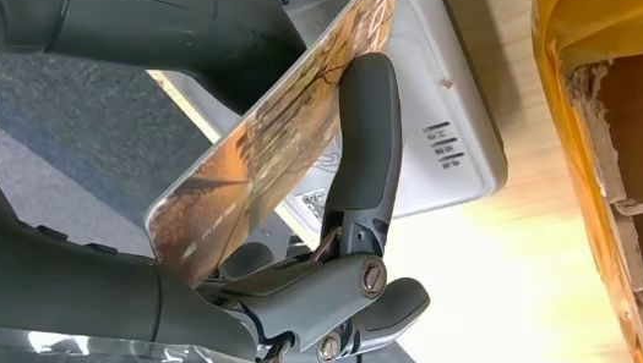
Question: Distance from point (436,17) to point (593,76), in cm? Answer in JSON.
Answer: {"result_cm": 5.2}

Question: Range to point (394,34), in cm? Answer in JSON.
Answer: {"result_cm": 14.6}

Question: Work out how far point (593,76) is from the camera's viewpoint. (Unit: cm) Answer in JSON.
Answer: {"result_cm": 10.5}

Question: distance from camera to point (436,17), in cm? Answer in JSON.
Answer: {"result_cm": 14.6}

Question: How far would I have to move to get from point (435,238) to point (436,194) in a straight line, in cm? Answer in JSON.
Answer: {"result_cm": 8.2}

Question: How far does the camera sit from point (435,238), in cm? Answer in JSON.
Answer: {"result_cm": 27.4}

